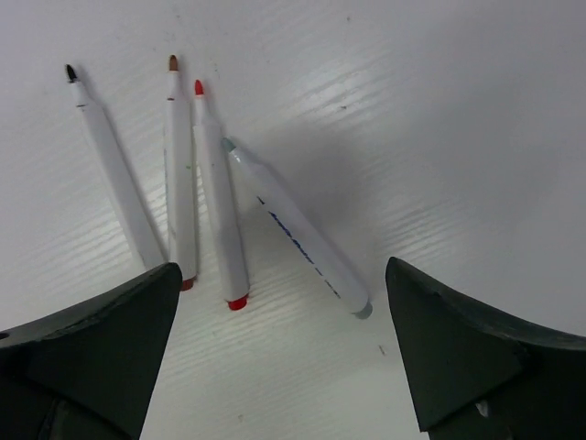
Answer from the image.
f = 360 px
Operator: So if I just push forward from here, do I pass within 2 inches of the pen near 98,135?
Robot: No
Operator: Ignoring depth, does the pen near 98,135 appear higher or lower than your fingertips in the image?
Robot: Higher
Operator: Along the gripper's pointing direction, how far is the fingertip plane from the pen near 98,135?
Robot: 63 millimetres
